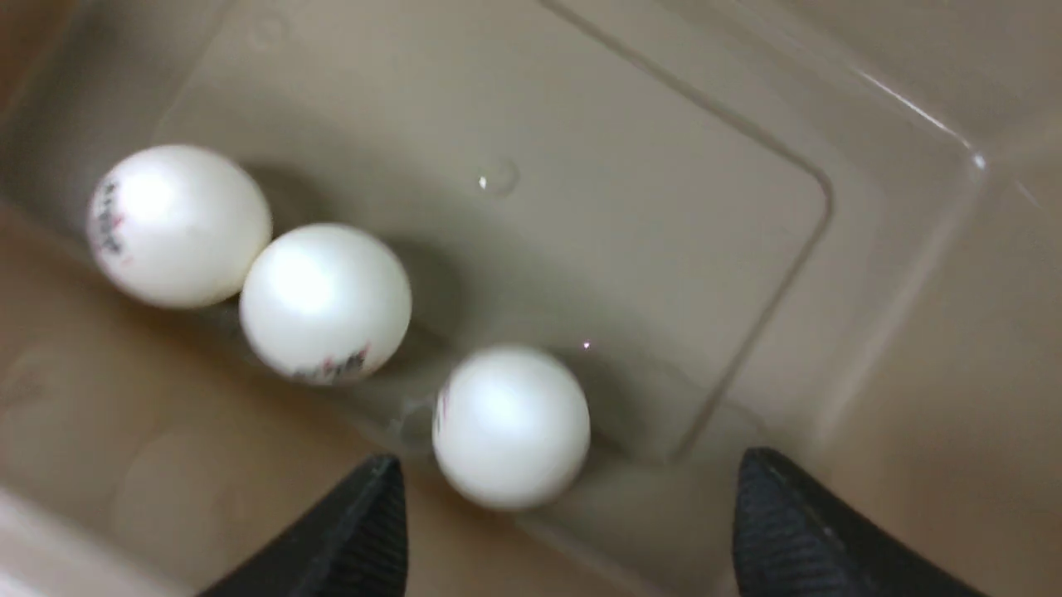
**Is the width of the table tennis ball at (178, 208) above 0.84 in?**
yes

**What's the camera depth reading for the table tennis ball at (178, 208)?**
7 in

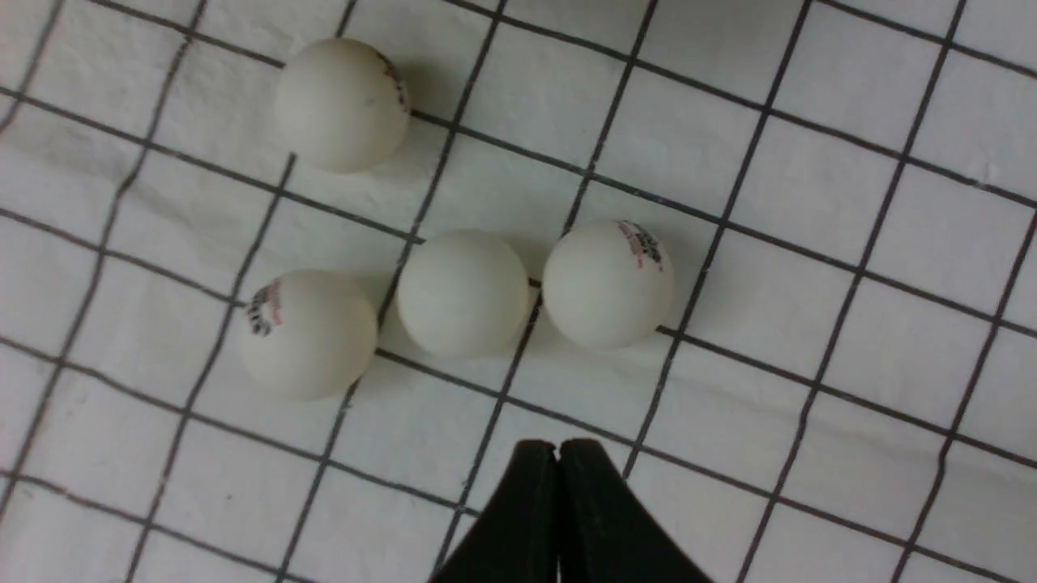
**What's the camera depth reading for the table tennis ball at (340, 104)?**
8 in

